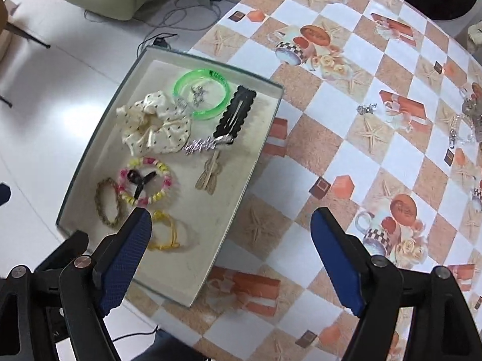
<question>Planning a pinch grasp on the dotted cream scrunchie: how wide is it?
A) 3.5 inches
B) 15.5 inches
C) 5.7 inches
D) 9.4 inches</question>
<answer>A</answer>
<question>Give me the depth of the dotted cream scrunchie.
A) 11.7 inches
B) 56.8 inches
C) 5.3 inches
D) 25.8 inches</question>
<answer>A</answer>
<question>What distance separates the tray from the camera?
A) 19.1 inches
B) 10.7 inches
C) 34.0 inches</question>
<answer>B</answer>
